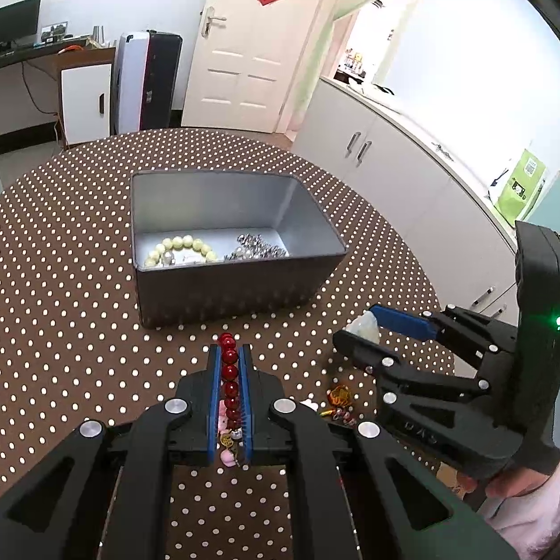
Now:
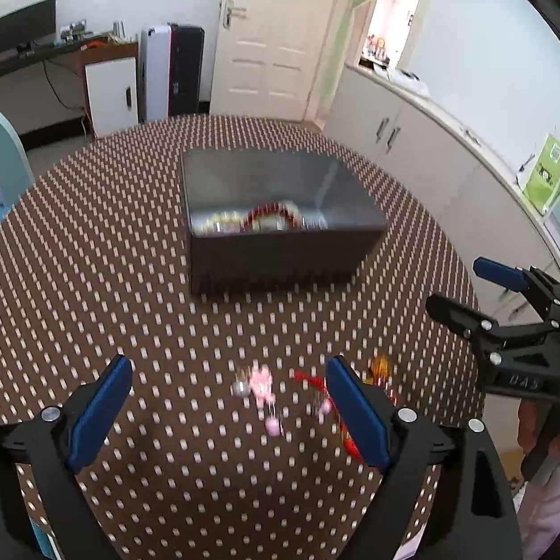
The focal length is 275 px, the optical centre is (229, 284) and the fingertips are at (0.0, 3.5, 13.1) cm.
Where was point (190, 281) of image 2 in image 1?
[140, 314]
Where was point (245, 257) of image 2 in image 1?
[196, 288]
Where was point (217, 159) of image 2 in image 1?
[169, 181]
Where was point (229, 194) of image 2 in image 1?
[182, 218]
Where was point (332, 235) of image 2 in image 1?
[287, 262]
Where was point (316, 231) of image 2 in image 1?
[270, 260]
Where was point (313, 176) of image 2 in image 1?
[272, 197]
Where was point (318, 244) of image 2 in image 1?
[272, 273]
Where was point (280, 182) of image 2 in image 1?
[237, 204]
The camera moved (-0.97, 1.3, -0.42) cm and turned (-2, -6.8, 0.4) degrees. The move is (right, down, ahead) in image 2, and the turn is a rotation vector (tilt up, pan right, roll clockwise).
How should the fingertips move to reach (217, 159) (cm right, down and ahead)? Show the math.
Same point in image 1: (169, 181)
Lens distortion: too large to triangulate
Depth ~ 20.7 cm
Right of the camera ~ -1.0 cm
Down from the camera ~ -10.2 cm
Offset = (right, down, depth) - fingertips = (-1.0, -10.2, 20.7) - (0.0, 3.5, 13.1) = (-1.0, -13.7, 7.6) cm
Between the fingers? no
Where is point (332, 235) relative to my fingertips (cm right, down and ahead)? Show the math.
Same point in image 1: (287, 262)
Lens distortion: too large to triangulate
Depth ~ 16.9 cm
Right of the camera ~ 6.8 cm
Down from the camera ~ -3.2 cm
Offset = (right, down, depth) - fingertips = (6.8, -3.2, 16.9) - (0.0, 3.5, 13.1) = (6.8, -6.7, 3.8) cm
Between the fingers? no
